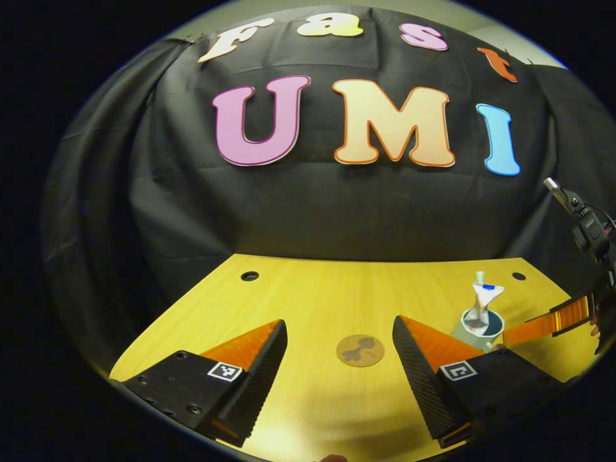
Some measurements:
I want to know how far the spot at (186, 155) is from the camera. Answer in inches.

22.1 in

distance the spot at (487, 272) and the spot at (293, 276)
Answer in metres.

0.607 m

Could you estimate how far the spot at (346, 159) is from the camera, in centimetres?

51.3 cm

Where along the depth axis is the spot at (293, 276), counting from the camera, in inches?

22.1 in

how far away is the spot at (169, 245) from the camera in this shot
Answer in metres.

0.668 m

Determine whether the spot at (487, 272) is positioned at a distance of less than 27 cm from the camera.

no

